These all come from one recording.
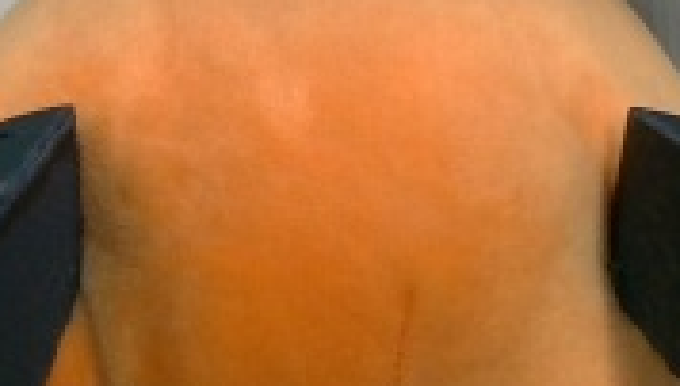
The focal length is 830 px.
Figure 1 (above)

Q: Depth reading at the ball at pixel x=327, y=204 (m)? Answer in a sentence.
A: In this image, the depth of the ball at pixel x=327, y=204 is roughly 0.089 m.
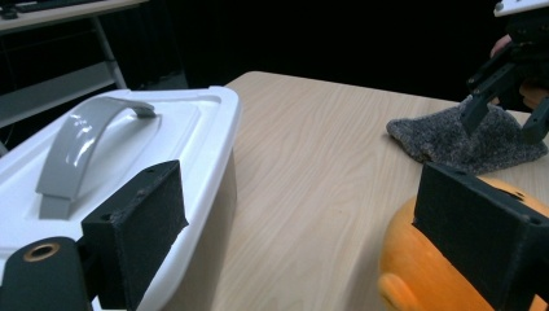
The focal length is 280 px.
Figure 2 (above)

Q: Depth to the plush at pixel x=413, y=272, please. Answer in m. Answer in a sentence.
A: Looking through the camera, the plush at pixel x=413, y=272 is about 0.176 m away.
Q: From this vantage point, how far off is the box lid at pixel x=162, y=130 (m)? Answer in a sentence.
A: From where the picture was taken, the box lid at pixel x=162, y=130 is about 0.237 m away.
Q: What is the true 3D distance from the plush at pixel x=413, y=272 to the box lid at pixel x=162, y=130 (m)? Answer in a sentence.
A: The Euclidean distance from the plush at pixel x=413, y=272 to the box lid at pixel x=162, y=130 measures 0.215 m.
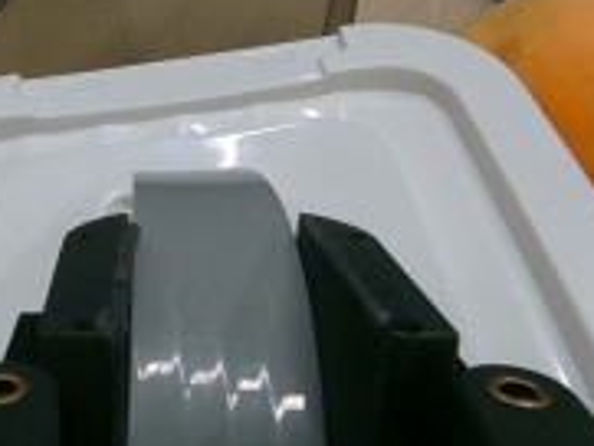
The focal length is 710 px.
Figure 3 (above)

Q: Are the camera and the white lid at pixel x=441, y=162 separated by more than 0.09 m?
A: yes
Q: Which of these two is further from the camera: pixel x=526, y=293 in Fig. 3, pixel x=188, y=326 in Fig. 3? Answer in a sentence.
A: Given pixel x=526, y=293 in Fig. 3 and pixel x=188, y=326 in Fig. 3, the farther one from the lens is pixel x=526, y=293 in Fig. 3.
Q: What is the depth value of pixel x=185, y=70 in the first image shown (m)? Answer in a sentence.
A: The distance from the camera to pixel x=185, y=70 in the first image shown is 0.092 m.
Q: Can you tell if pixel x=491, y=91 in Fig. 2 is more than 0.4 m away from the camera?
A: no
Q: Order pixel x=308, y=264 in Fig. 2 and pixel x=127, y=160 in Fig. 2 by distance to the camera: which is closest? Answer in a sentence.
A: Of pixel x=308, y=264 in Fig. 2 and pixel x=127, y=160 in Fig. 2, nearest the camera position is pixel x=127, y=160 in Fig. 2.
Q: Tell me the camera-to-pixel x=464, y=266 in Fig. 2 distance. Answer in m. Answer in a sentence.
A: The camera sees pixel x=464, y=266 in Fig. 2 at a depth of 0.077 m.
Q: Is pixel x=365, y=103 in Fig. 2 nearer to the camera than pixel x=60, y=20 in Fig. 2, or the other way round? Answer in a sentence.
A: Between pixel x=60, y=20 in Fig. 2 and pixel x=365, y=103 in Fig. 2, the one more in the foreground is pixel x=365, y=103 in Fig. 2.
